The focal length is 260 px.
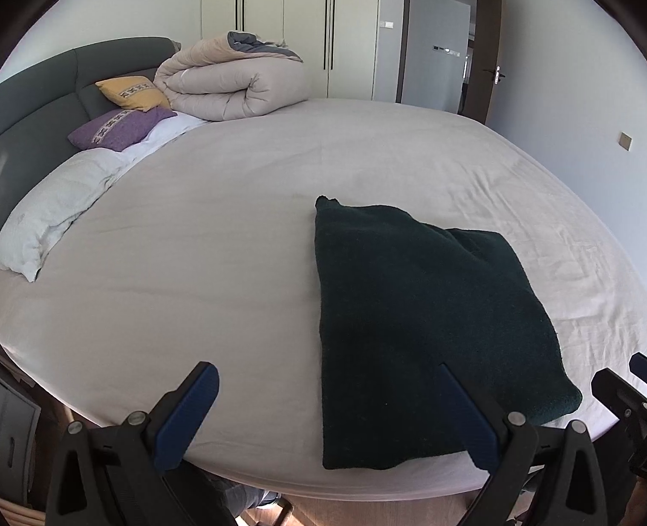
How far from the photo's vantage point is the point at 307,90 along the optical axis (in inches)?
43.11

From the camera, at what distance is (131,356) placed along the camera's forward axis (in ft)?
0.580

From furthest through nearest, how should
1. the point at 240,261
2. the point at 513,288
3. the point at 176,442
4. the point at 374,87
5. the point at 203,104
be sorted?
the point at 374,87 > the point at 203,104 > the point at 240,261 > the point at 513,288 > the point at 176,442

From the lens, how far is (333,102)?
1085 millimetres

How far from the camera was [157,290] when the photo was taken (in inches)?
9.38

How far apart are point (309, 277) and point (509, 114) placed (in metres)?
2.083

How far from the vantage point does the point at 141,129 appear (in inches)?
27.12

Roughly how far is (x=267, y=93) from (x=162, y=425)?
109.1 cm

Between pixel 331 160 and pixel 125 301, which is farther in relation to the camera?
pixel 331 160

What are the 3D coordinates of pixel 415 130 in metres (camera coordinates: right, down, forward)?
(0.271, -0.399, 0.673)

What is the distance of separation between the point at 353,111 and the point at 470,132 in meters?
0.447

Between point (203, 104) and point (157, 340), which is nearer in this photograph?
point (157, 340)

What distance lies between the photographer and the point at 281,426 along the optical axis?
147mm

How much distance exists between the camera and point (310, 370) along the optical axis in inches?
7.01

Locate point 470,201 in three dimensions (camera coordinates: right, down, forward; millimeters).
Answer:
(245, -107, 379)

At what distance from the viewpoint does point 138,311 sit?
215 millimetres

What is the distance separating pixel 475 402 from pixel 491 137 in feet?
3.489

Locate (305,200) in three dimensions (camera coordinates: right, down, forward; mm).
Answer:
(-25, -89, 366)

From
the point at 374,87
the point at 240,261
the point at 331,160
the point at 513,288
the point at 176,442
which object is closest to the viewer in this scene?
the point at 176,442

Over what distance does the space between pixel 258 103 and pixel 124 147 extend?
529 millimetres

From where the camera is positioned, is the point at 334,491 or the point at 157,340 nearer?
the point at 334,491

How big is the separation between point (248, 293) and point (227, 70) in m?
1.013

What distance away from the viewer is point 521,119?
48.18 inches
